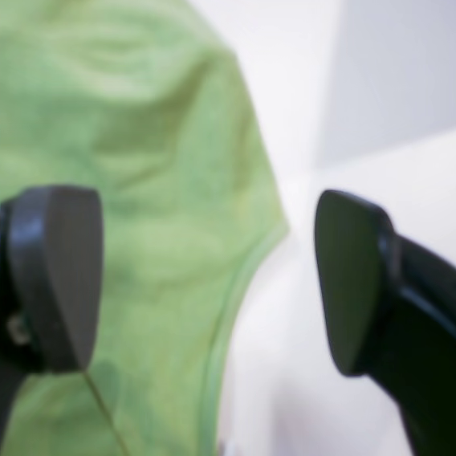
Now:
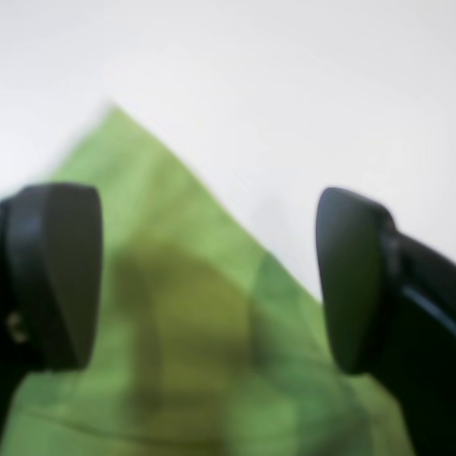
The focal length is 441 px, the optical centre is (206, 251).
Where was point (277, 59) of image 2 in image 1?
out of view
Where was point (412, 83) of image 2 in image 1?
out of view
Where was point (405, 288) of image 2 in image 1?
on the gripper
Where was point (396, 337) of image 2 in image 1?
on the gripper
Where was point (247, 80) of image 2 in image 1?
out of view
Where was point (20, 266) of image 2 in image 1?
on the gripper
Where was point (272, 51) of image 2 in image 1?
out of view
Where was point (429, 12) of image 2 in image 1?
out of view
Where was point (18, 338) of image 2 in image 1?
on the gripper
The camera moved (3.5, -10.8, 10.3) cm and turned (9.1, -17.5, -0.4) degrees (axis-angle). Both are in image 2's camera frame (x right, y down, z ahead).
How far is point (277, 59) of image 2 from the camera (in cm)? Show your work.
Match in image 1: out of view, so can't triangulate
Depth by eye ≈ 14.6 cm
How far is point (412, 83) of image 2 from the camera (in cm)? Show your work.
Match in image 1: out of view, so can't triangulate
Depth by eye ≈ 14.3 cm
